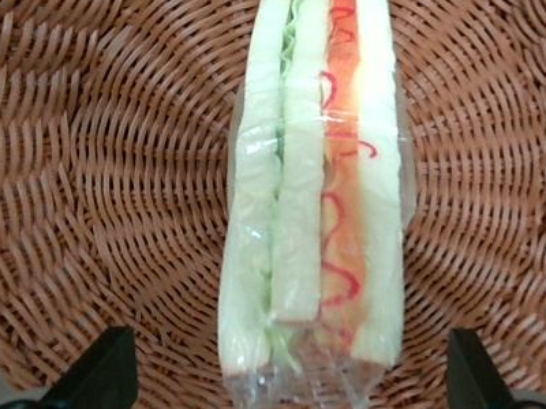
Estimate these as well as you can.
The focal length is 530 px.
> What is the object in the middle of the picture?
It looks like a toy or real sandwich in clear plastic wrap.
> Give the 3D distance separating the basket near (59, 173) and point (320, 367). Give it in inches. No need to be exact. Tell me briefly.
About 7 inches.
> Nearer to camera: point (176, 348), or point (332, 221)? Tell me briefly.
Point (332, 221) is the nearer one.
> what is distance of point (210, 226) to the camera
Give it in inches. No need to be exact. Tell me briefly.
About 10 inches.
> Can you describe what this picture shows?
A sandwich-like item with pale layers, an orange strip and red squiggles lies in clear wrap on a brown woven surface, with two black gripper fingers at the bottom corners.
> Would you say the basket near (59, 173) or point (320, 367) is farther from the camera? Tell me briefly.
The basket near (59, 173), I'd say.
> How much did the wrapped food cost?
Can't tell from the photo.
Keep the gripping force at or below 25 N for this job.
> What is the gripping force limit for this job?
25 N
